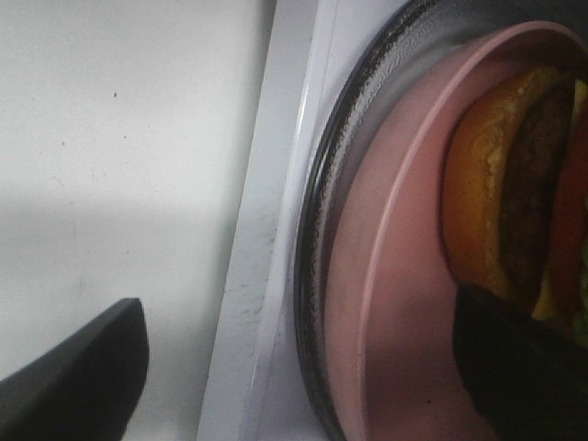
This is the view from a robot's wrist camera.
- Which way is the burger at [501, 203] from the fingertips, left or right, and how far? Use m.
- right: 0.082 metres
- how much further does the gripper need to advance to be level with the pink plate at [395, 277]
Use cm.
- 6.8 centimetres
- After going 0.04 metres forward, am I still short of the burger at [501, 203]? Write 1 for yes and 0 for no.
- 1
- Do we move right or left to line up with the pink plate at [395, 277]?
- right
